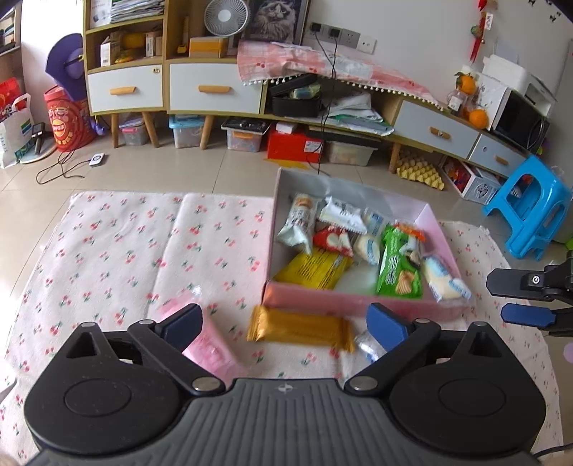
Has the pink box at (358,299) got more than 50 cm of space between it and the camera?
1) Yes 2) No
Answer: 2
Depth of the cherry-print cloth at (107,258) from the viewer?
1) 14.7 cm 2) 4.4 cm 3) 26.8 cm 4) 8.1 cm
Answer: 3
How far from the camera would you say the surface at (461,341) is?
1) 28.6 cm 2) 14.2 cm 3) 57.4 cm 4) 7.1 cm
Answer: 4
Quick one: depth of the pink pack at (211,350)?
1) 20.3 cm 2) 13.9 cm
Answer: 1
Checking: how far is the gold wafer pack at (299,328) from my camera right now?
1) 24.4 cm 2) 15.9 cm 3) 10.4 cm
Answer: 1
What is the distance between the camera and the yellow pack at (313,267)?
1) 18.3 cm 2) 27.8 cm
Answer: 2
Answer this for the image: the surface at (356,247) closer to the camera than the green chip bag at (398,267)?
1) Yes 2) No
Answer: 2
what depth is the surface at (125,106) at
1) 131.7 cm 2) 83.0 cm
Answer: 2
